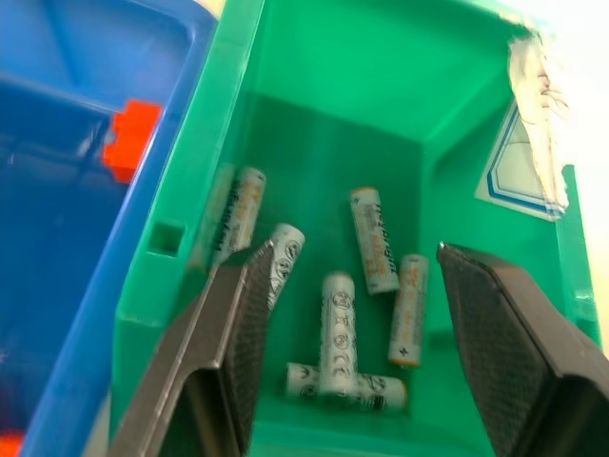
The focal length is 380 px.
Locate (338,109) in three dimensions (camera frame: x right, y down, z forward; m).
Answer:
(0.024, -0.074, 0.236)

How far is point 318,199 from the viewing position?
0.22 meters

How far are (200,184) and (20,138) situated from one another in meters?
0.13

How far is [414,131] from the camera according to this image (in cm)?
24.6

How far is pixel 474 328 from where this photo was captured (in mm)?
79

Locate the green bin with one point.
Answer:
(381,87)

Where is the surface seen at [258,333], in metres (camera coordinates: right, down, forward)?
(-0.009, 0.023, 0.080)

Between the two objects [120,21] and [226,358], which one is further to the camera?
[120,21]

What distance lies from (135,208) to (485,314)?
0.308 ft

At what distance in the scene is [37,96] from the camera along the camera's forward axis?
18.1 centimetres

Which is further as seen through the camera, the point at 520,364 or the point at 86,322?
the point at 86,322

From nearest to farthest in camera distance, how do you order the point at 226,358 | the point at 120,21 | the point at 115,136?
the point at 226,358
the point at 120,21
the point at 115,136

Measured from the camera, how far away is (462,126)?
20.9 centimetres

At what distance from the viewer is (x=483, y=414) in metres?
0.08

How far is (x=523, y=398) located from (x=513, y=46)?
16.9 centimetres

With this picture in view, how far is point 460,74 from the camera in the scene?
0.639ft

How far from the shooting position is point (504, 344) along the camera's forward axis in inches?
2.63

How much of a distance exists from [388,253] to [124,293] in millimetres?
148
